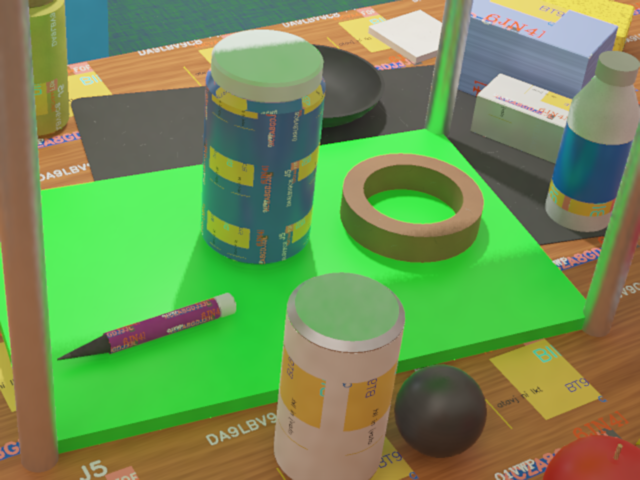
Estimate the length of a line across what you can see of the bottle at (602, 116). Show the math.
Physical size ≈ 14.3 cm
Opposite edges: (571, 228), (621, 52)
Size in pixels = sqrt((621 - 571)^2 + (228 - 52)^2) = 183 px
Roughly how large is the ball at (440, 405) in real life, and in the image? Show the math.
Physical size ≈ 5.5 cm
Opposite edges: (440, 365), (440, 457)
Size in pixels = 457 - 365 = 92 px
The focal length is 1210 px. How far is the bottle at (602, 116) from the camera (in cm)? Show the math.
Depth = focal length * physical size / size in pixels = 1210 * 14.3 / 183 = 94.6 cm
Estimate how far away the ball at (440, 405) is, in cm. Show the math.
Depth = focal length * physical size / size in pixels = 1210 * 5.5 / 92 = 72.3 cm
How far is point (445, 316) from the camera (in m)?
0.834
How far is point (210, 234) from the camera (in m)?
0.856
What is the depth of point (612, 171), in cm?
91.3
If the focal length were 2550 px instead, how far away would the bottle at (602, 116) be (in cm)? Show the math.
Depth = focal length * physical size / size in pixels = 2550 * 14.3 / 183 = 199.3 cm
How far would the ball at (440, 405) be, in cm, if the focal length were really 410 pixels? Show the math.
Depth = focal length * physical size / size in pixels = 410 * 5.5 / 92 = 24.5 cm
